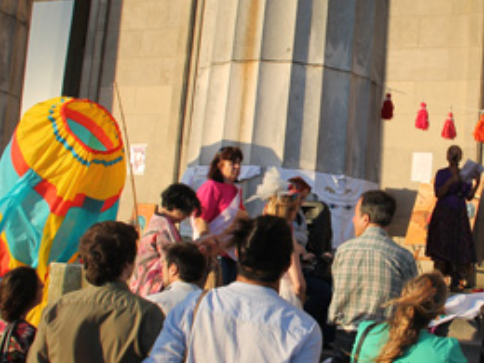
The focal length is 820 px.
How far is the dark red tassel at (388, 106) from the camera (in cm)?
1126.6
